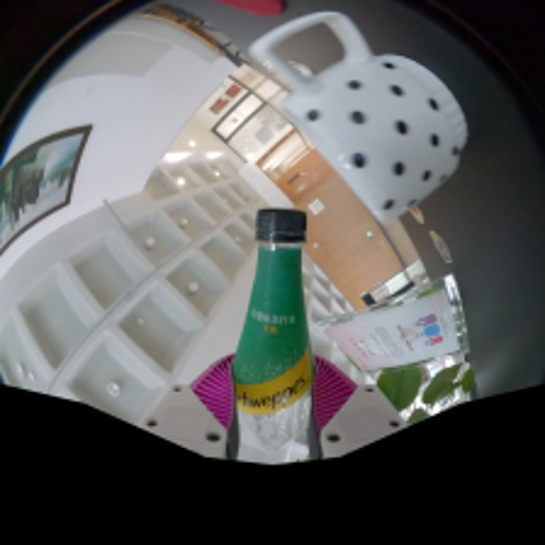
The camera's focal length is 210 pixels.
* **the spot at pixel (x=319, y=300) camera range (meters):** 6.92
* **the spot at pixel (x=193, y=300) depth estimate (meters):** 3.34
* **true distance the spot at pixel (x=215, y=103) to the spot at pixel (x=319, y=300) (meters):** 8.81
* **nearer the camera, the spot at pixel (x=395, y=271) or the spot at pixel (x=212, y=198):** spot at pixel (x=212, y=198)
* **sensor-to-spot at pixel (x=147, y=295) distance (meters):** 2.71
